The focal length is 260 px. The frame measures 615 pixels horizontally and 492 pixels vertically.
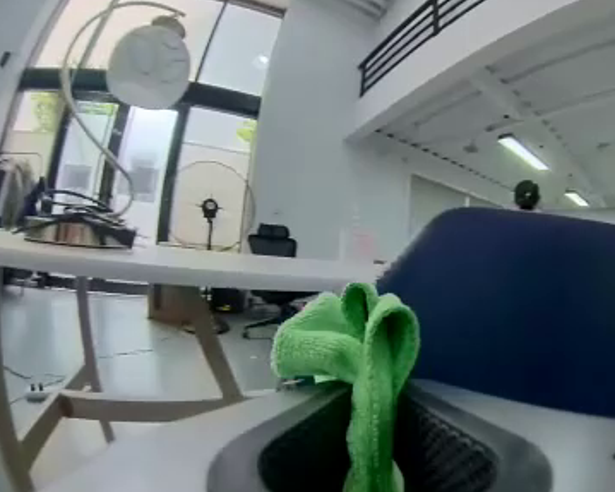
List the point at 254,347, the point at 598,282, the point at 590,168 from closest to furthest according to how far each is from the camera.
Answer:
the point at 598,282 < the point at 254,347 < the point at 590,168

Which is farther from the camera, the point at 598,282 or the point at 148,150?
the point at 148,150

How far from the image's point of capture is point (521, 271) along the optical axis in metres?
0.17

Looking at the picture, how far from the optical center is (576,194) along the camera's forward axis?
118.21 inches

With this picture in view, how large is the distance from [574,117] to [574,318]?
3.51 metres

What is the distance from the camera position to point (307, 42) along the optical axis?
3.24 metres

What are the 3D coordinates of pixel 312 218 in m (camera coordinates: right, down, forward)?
(0.061, -0.348, 3.304)

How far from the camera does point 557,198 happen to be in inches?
140.13

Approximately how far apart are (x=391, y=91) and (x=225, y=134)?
6.797ft

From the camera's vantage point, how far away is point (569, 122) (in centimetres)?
189.6

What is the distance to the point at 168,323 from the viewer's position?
2278 millimetres

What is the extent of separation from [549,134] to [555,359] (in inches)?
145.86

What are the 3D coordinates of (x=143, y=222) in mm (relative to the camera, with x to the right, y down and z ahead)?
(-1955, -288, 2954)

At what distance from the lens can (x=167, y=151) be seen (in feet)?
9.88

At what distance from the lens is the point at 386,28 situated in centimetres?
309.5

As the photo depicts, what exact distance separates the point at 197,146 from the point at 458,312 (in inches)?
139.75

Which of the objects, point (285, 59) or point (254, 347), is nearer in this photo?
point (254, 347)

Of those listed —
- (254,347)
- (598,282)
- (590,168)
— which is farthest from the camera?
(590,168)

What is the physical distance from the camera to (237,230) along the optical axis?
128.54 inches

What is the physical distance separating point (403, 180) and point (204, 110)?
295.3 centimetres

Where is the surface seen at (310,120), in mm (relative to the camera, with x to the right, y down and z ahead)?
(3, -1651, 3284)

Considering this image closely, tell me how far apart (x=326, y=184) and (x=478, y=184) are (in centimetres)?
324.8

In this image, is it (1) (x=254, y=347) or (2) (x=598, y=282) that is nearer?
(2) (x=598, y=282)
